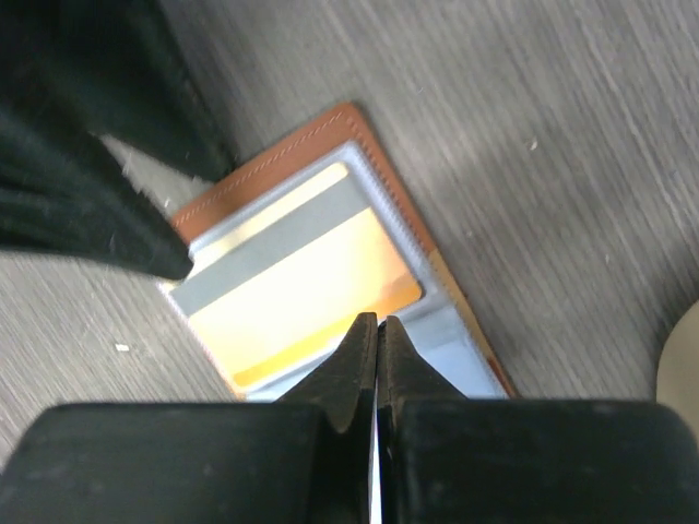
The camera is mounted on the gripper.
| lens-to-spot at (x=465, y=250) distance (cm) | 16.1 |
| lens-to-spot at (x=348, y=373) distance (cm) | 9.4 |
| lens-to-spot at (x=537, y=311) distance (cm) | 16.0 |
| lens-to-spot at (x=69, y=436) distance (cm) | 3.4 |
